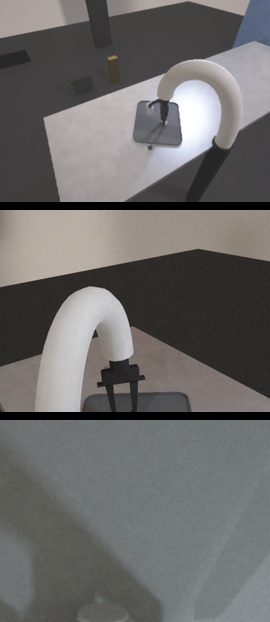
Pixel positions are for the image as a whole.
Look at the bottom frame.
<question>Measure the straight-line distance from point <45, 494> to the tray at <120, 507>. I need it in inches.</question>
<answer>0.8 in</answer>
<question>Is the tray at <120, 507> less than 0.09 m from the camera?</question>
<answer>no</answer>
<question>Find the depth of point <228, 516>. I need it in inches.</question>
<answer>4.8 in</answer>
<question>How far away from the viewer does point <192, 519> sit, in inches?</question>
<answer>4.8 in</answer>
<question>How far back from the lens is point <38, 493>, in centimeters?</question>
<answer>11.6 cm</answer>
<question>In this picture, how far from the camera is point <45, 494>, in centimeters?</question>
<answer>11.6 cm</answer>
